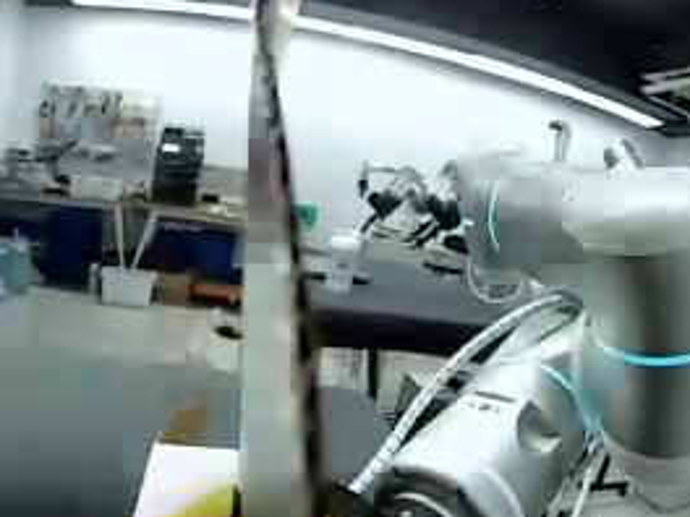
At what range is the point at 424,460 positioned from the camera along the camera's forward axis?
0.29 metres

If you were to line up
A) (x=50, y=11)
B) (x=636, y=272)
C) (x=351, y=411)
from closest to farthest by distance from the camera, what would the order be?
(x=636, y=272) < (x=351, y=411) < (x=50, y=11)

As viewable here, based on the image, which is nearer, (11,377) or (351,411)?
(11,377)

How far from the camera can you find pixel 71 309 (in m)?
3.47

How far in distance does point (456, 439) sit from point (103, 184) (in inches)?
174.91

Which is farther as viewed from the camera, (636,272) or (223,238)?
(223,238)

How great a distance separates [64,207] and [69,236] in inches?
9.78

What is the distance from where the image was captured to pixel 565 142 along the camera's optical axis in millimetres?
2027

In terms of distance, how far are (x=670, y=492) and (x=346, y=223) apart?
11.723ft

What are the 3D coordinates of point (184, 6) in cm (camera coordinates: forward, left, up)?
(437.4, 133.6, 225.7)

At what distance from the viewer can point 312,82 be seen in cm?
486.4

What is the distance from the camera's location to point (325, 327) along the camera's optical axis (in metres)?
1.33

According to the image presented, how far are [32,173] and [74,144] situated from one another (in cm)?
55.7

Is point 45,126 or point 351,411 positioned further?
point 45,126

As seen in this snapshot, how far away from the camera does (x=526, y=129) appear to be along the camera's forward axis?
17.554 ft

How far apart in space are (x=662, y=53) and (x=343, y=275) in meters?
5.27

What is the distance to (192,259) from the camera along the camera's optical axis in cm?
436.5

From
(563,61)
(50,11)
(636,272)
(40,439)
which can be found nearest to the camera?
(636,272)

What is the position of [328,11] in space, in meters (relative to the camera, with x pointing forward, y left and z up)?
(4.485, 0.086, 2.153)

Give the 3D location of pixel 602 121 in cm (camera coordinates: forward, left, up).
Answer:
(556.2, -290.4, 152.9)

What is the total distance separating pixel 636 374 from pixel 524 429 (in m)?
0.08

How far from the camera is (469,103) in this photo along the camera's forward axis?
5.22m

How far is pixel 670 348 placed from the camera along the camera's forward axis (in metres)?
0.26
